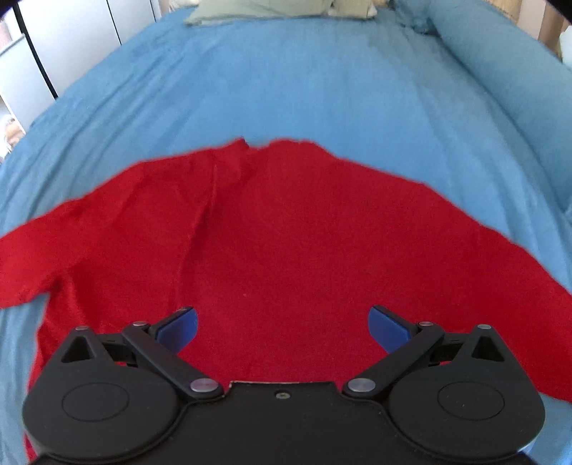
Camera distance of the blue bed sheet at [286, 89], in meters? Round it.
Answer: 0.35 m or so.
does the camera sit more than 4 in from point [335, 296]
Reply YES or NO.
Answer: YES
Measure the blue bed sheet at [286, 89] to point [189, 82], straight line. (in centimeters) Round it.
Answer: ~19 cm
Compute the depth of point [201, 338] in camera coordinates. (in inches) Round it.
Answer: The depth is 7 in.
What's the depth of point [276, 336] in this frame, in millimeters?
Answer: Around 175 mm.
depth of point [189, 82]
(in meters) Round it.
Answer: Depth: 0.38 m.
